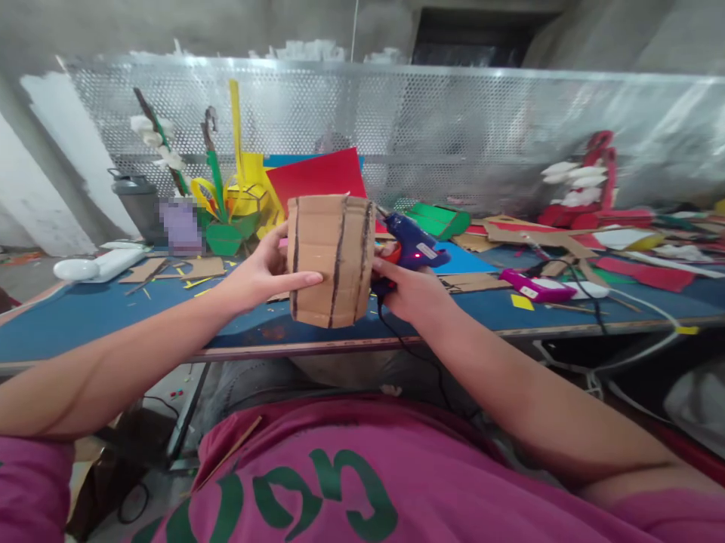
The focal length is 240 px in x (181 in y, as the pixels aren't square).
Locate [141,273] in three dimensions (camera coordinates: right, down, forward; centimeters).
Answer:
(-43.2, 0.5, 39.7)

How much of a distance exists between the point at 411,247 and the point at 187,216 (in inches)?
19.61

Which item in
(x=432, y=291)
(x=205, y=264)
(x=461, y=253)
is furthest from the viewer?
(x=461, y=253)

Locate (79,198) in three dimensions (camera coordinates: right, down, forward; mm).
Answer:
(-2235, -782, 1504)

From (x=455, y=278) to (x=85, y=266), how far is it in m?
0.679

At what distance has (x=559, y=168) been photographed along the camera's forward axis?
2.829 feet

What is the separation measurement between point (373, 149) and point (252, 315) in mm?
2324

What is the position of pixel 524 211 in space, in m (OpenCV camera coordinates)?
(0.576, -0.291, 1.044)

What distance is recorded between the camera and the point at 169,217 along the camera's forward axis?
1.519 ft

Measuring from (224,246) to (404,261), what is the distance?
1.324 ft

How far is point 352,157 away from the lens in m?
0.669

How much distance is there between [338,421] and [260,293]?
22.8cm

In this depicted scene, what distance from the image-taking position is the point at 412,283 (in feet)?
0.971

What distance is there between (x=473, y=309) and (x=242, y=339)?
14.44 inches

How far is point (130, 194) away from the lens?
0.487 meters

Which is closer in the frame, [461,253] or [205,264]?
[205,264]

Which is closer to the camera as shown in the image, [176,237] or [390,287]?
[390,287]

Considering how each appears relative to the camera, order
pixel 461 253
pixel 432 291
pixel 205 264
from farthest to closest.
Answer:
pixel 461 253 > pixel 205 264 > pixel 432 291

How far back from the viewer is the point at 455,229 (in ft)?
2.333

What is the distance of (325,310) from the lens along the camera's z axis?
253 millimetres

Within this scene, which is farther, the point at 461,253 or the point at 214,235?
the point at 461,253

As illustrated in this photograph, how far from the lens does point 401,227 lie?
29.1cm

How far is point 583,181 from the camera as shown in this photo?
85.4cm
